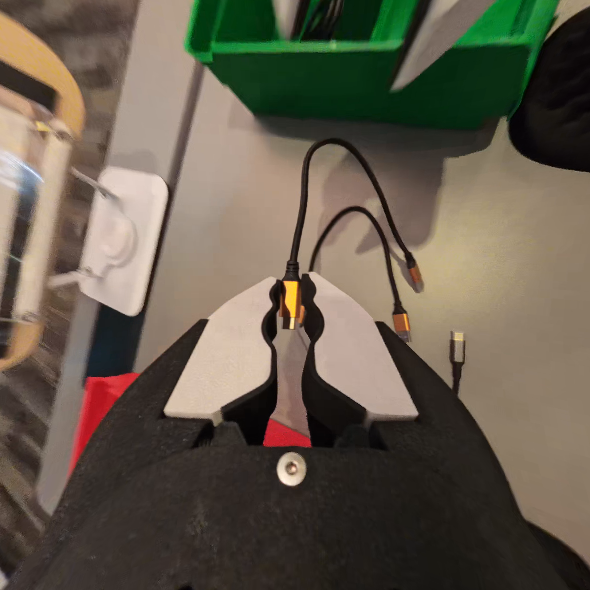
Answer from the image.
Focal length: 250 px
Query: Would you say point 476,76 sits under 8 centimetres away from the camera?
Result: no
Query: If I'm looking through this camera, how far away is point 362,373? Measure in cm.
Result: 7.4
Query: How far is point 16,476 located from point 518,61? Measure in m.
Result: 3.300
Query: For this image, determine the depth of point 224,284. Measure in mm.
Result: 340
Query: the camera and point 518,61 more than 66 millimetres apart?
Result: yes
